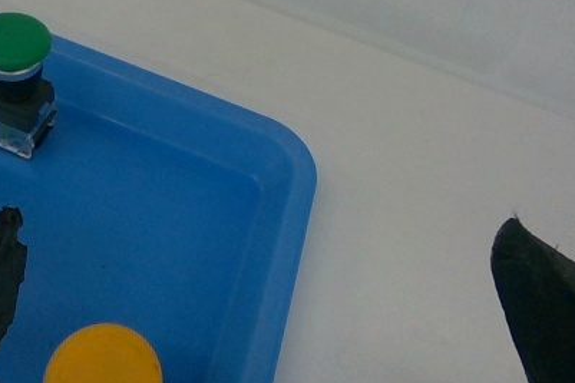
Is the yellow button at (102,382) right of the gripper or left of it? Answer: left
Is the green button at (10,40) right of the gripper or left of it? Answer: left
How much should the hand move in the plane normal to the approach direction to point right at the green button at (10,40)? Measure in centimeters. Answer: 10.4 centimeters to the left / 3.7 centimeters down
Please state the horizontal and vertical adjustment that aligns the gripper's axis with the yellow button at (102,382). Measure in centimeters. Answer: 4.3 centimeters to the left / 9.6 centimeters down
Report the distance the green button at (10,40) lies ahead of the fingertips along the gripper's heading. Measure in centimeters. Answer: 17.4 centimeters
